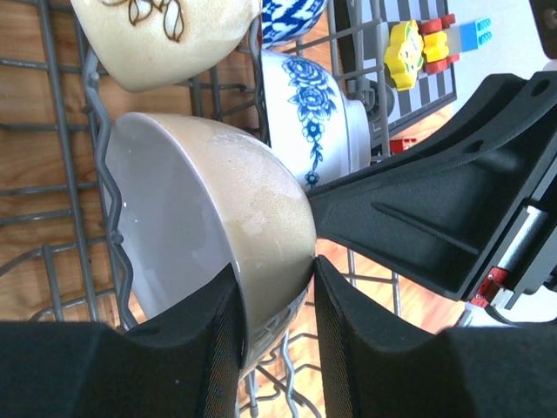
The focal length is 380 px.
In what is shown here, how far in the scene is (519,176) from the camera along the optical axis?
150 millimetres

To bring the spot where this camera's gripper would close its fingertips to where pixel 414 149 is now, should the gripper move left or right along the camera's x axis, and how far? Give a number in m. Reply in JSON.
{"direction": "right", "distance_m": 0.066}

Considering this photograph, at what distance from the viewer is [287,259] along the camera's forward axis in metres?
0.125

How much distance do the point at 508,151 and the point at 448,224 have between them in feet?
0.124

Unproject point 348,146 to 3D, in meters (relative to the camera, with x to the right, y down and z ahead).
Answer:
(0.038, -0.033, 0.201)

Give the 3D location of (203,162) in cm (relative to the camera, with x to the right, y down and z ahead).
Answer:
(-2.4, -1.5, 11.9)

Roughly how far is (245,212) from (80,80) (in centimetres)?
13.6

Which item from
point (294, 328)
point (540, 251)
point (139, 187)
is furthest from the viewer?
point (294, 328)

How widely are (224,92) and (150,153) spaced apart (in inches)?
4.50

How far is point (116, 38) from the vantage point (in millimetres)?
131

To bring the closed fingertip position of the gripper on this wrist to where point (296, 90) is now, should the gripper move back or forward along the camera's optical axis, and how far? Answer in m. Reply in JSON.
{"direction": "forward", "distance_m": 0.038}

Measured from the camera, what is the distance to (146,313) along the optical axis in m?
0.192

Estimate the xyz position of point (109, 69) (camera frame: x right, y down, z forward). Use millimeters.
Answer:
(-64, -53, 143)

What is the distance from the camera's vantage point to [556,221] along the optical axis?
5.72 inches

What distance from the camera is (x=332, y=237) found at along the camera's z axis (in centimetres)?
17.0

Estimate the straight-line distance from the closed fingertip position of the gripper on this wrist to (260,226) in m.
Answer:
0.033

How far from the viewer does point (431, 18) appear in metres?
0.512

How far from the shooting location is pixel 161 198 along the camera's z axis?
183mm

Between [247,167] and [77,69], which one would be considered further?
[77,69]

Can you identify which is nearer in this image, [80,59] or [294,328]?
[80,59]

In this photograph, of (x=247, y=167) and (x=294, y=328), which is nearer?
(x=247, y=167)

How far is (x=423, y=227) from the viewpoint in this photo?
16.2cm

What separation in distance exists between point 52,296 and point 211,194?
0.122 metres

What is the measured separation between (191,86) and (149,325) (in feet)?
0.652

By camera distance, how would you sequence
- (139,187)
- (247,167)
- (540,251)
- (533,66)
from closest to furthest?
(247,167) → (540,251) → (139,187) → (533,66)

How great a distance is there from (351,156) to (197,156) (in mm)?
109

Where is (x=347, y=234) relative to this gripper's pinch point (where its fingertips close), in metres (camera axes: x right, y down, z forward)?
(0.031, -0.008, 0.020)
